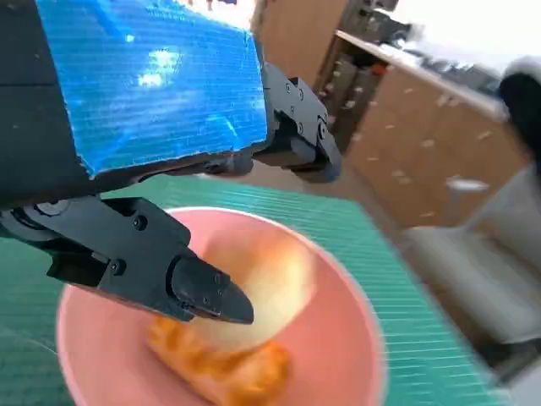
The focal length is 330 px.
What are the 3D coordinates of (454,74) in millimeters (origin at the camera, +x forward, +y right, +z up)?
(2096, 1180, 837)

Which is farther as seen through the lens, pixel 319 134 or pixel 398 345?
pixel 398 345

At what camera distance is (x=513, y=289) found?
1085 mm

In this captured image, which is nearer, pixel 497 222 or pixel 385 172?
pixel 497 222

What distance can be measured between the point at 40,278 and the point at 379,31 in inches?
131.00

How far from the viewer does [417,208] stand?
203.1cm

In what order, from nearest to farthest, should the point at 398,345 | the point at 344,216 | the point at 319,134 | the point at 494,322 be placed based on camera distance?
the point at 319,134 → the point at 398,345 → the point at 344,216 → the point at 494,322

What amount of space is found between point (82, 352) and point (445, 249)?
1.236m

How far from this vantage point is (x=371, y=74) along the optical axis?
2.662 meters

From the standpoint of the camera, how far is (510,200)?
1280 mm

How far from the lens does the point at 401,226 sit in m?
2.115

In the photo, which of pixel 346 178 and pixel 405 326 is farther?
pixel 346 178

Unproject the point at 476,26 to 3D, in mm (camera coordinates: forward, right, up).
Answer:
(2149, 1355, 1169)

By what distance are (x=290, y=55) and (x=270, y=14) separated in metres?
0.401

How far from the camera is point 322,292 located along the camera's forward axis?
26.9cm

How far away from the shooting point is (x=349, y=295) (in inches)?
9.87

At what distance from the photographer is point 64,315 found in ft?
0.530

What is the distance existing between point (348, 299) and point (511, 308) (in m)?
1.024

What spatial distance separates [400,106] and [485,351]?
168.2 cm

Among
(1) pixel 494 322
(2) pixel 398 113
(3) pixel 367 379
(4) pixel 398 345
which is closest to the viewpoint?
(3) pixel 367 379

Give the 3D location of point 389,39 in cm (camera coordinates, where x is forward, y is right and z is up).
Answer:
(281.9, 102.7, 142.0)

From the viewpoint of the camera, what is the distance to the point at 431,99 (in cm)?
202.9

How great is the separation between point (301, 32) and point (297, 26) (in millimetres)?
68
